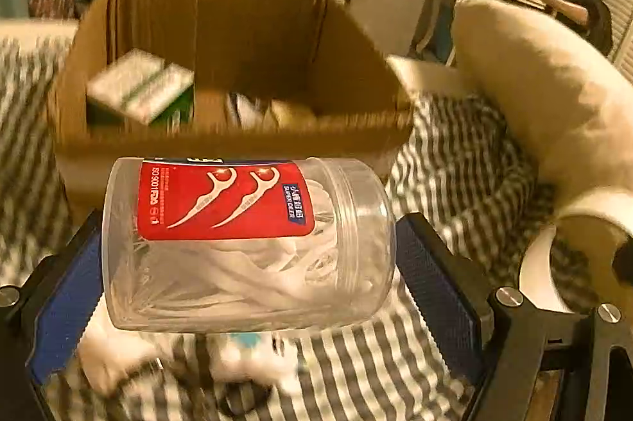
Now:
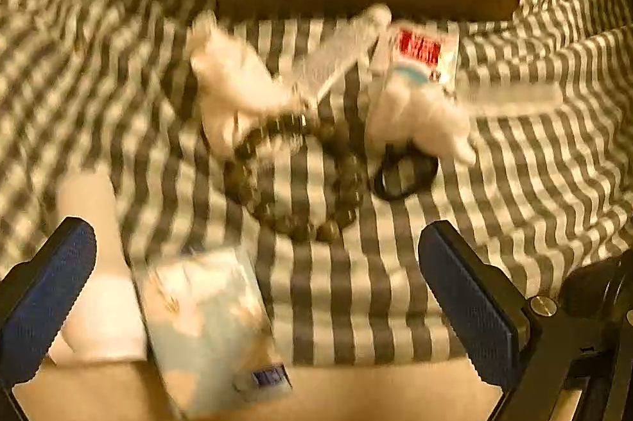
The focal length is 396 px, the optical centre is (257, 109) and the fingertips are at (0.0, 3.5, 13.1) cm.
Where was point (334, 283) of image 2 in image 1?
out of view
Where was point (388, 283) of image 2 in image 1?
out of view
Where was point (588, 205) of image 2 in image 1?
[410, 402]
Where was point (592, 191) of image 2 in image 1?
[417, 387]
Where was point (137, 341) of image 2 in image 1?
out of view
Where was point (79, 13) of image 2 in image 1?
out of view
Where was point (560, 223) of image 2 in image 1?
out of view
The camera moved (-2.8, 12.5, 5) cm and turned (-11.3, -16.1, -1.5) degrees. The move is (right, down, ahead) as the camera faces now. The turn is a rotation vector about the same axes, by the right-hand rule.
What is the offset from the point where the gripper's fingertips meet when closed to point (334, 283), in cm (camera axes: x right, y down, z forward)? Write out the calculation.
Same point in image 1: out of view, so can't triangulate
Estimated depth ≈ 16.7 cm
Right of the camera ≈ 3.6 cm
Down from the camera ≈ 8.0 cm
Offset = (right, down, depth) - fingertips = (3.6, 8.0, 16.7) - (0.0, 3.5, 13.1) = (3.6, 4.5, 3.6) cm
Between the fingers? no
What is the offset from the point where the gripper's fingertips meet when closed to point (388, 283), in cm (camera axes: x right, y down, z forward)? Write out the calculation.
Same point in image 1: out of view, so can't triangulate
Estimated depth ≈ 16.2 cm
Right of the camera ≈ 6.0 cm
Down from the camera ≈ 8.0 cm
Offset = (right, down, depth) - fingertips = (6.0, 8.0, 16.2) - (0.0, 3.5, 13.1) = (6.0, 4.5, 3.1) cm
Between the fingers? no
